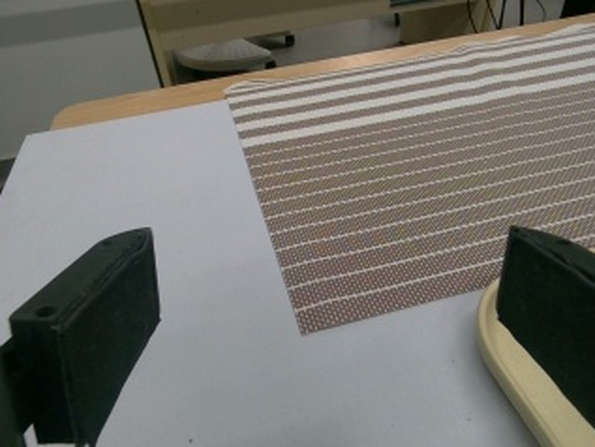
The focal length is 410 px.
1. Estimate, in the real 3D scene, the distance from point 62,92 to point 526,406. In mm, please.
1431mm.
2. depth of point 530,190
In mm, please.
233mm.
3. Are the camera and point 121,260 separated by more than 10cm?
Nope.
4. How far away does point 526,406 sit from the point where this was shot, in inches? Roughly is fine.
5in.
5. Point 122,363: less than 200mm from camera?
Yep.
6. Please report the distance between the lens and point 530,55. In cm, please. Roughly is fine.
37cm.
